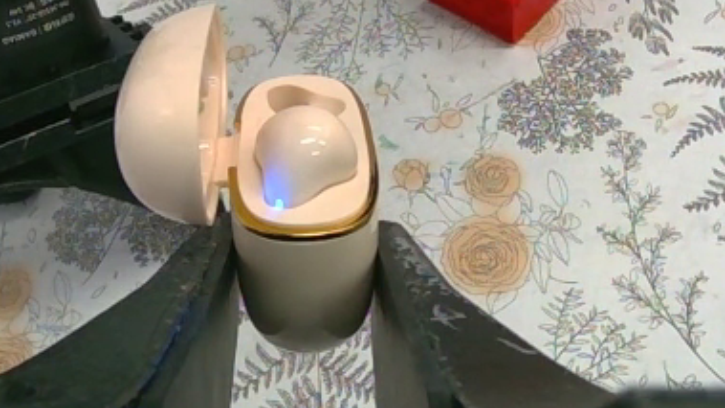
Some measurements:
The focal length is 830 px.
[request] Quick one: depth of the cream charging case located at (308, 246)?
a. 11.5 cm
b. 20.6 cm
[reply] a
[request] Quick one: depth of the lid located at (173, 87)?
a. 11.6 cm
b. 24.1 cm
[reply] a
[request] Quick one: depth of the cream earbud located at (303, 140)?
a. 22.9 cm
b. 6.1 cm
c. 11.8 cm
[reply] c
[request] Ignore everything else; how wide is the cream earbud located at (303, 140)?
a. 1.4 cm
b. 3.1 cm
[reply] a
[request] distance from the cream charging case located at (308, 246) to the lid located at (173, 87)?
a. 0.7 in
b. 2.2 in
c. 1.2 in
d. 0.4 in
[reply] c
